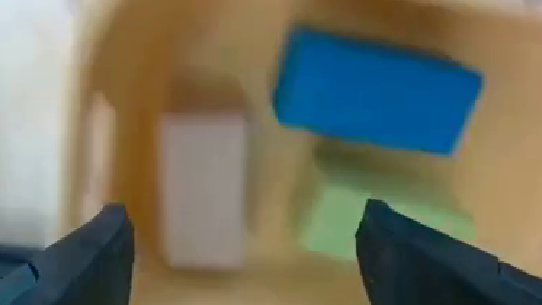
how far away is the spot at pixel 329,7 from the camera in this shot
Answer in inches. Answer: 7
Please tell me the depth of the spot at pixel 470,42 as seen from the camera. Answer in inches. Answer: 7
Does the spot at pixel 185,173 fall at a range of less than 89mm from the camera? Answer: nope
